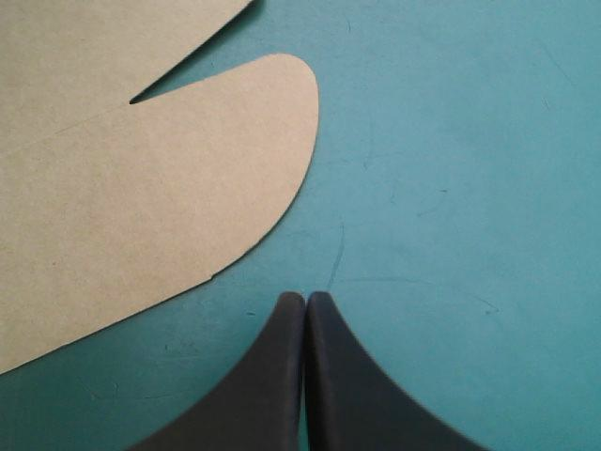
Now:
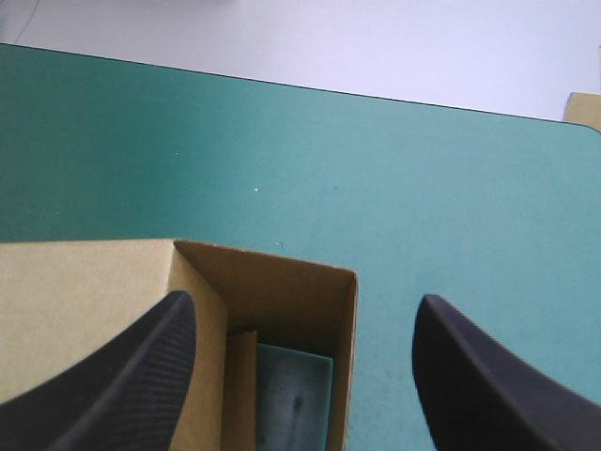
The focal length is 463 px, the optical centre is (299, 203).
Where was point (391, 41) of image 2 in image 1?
out of view
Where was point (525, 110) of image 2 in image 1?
out of view
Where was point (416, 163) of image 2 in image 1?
out of view
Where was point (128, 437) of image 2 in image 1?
on the gripper
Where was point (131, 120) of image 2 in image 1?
out of view
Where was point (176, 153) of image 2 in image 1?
out of view
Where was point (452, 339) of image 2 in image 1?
on the gripper
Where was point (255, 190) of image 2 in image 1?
out of view
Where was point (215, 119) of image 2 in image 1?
out of view
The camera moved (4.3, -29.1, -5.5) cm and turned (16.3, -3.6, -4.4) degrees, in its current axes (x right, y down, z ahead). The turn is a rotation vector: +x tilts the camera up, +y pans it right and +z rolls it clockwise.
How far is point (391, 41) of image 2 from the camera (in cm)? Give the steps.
Match in image 1: out of view, so can't triangulate
Estimated depth ≈ 62.2 cm
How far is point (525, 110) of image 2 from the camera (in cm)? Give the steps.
Match in image 1: out of view, so can't triangulate
Estimated depth ≈ 56.8 cm
